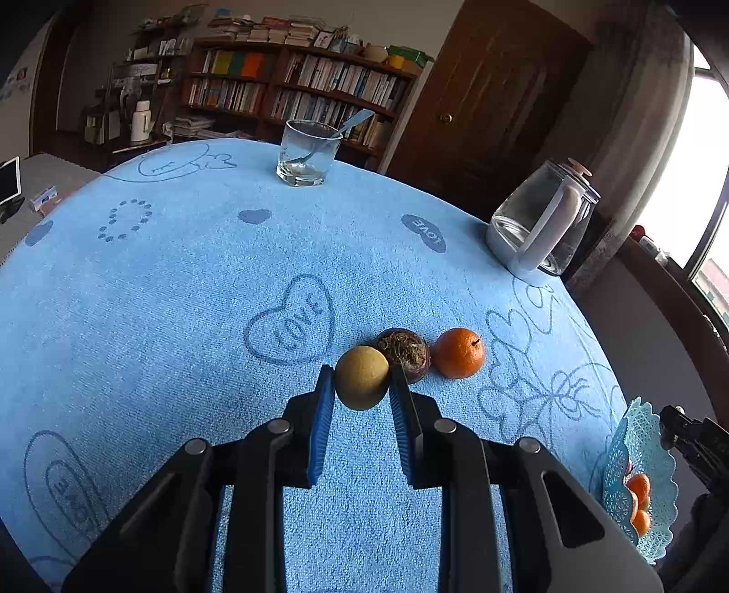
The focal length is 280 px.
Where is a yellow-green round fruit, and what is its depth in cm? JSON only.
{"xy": [361, 381], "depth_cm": 11.2}
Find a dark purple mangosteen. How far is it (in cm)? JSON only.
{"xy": [404, 354], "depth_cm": 17.5}
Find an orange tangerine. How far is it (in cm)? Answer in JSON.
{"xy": [458, 352], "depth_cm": 18.6}
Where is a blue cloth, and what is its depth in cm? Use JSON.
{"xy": [182, 297], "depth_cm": 16.1}
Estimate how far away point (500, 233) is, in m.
0.387
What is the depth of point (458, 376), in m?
0.192
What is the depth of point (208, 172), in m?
0.279
